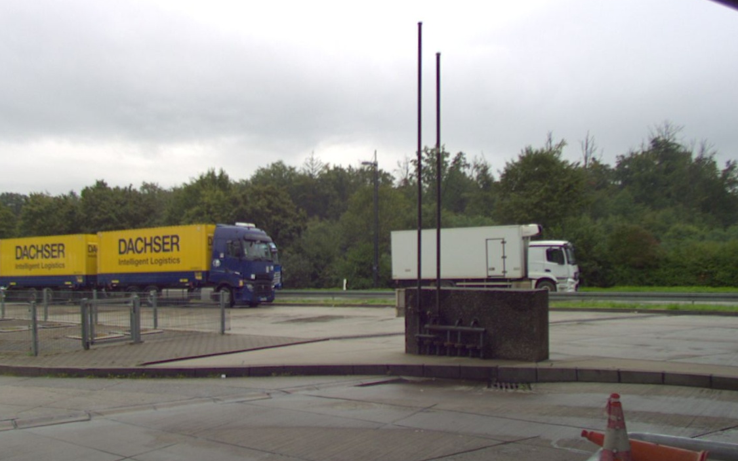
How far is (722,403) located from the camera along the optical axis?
25.2 ft

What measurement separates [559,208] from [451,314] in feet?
115

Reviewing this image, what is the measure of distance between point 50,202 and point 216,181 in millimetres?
19427

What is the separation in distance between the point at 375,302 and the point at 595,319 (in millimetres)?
11596

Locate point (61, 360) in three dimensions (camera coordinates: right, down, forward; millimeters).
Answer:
(-5028, 2057, 10071)

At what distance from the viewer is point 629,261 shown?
144ft

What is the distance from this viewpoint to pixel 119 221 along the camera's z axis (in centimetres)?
5751

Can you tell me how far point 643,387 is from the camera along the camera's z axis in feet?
28.1

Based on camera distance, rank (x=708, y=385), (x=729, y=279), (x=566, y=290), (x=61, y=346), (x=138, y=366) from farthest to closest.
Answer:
(x=729, y=279) → (x=566, y=290) → (x=61, y=346) → (x=138, y=366) → (x=708, y=385)

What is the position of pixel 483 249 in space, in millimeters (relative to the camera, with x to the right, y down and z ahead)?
(6218, 1045, 37596)

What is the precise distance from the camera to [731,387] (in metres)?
8.62

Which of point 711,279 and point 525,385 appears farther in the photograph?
point 711,279

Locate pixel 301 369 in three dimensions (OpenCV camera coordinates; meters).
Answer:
(-0.99, 1.97, 9.42)

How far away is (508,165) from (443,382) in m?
39.6

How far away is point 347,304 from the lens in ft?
102

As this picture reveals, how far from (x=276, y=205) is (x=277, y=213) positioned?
1.21m

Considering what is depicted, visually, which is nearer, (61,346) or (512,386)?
(512,386)

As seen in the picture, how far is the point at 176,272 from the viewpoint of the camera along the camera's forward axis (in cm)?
3144

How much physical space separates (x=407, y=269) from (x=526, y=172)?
1230cm

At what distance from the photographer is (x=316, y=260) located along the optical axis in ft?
175

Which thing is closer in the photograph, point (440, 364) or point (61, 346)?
point (440, 364)

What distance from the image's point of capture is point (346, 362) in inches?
384

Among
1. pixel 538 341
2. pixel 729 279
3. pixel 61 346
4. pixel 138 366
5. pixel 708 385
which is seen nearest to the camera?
pixel 708 385
